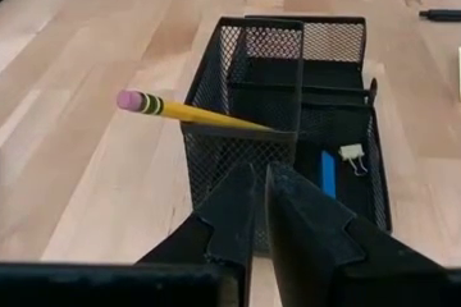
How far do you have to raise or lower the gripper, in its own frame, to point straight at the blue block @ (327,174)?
down by 7.3 cm

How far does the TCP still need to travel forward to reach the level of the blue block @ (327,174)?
about 14.1 cm

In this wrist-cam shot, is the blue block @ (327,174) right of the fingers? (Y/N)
Y

